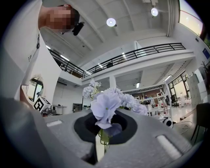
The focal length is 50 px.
Am I right that the spot at pixel (114,47) is closer to the camera than the spot at pixel (90,52), or not? (Y/N)
Y
Am I right that the spot at pixel (116,79) is closer to the camera than the spot at pixel (62,56), or not? (Y/N)
Y
Is the camera more than 300cm away from the spot at pixel (127,60)? (Y/N)
N
Depth comparison between the spot at pixel (148,66) and the spot at pixel (133,41): which is farther?
The more distant is the spot at pixel (133,41).
